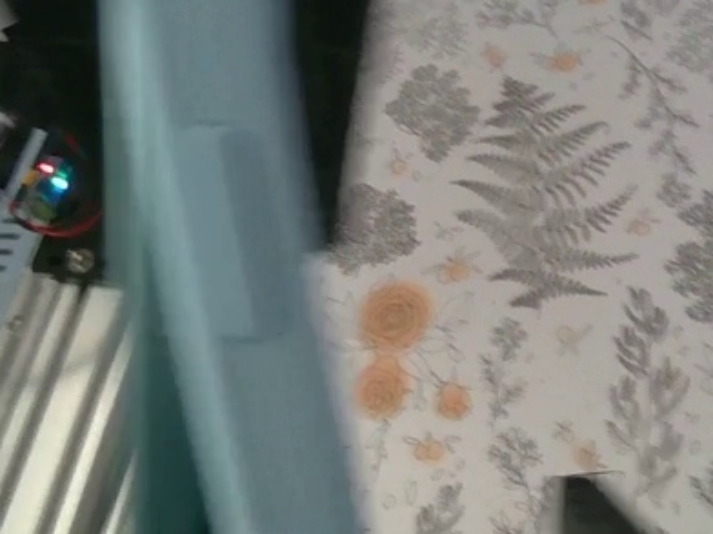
* **camera depth of the case near <211, 264>:** 63 mm
* **the point at <55, 75> z distance from camera:** 69 mm
* **depth of the point at <110, 413>:** 437 mm
* **sensor-to-point at <282, 295> distance:** 64 mm
* **front-most of the point at <180, 467>, the point at <417, 529>:** the point at <180, 467>
